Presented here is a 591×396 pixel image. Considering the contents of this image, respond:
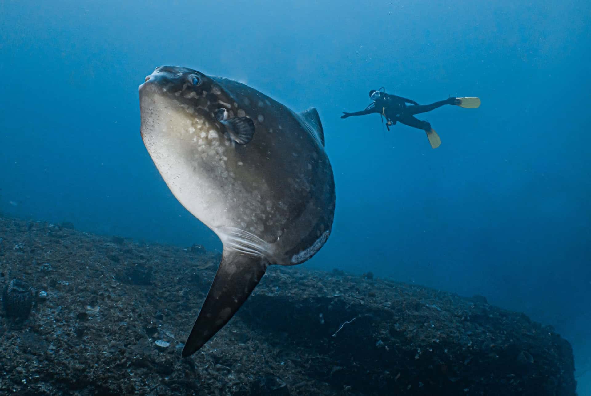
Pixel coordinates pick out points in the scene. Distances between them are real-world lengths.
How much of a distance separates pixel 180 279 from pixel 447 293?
13337mm

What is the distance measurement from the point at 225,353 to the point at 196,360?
587mm

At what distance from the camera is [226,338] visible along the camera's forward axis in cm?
521

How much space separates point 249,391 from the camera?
4066mm

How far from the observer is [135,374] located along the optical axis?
136 inches

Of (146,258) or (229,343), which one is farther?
(146,258)

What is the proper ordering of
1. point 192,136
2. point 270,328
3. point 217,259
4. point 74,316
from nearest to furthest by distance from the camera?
point 192,136
point 74,316
point 270,328
point 217,259

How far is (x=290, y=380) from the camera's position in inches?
184

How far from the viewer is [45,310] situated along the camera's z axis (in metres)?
4.25

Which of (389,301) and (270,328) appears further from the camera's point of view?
(389,301)

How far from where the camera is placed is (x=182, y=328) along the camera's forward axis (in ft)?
16.4

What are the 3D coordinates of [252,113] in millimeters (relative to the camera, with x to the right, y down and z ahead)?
(-252, -497, 1583)

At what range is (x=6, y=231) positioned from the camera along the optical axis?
8.17 m

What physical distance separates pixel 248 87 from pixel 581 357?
159 feet

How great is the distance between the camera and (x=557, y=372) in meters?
6.86

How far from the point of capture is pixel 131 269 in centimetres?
686

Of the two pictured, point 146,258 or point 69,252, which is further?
point 146,258

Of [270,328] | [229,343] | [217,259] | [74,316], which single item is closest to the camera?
[74,316]

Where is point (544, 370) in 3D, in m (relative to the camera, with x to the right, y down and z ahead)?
(5.96, 4.12, 6.39)

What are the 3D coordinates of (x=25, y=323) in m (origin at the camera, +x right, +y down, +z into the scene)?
(-3.97, 1.84, 3.93)

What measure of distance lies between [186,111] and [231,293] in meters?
0.97

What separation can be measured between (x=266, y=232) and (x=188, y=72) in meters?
0.99

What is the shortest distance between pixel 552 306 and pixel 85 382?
187ft
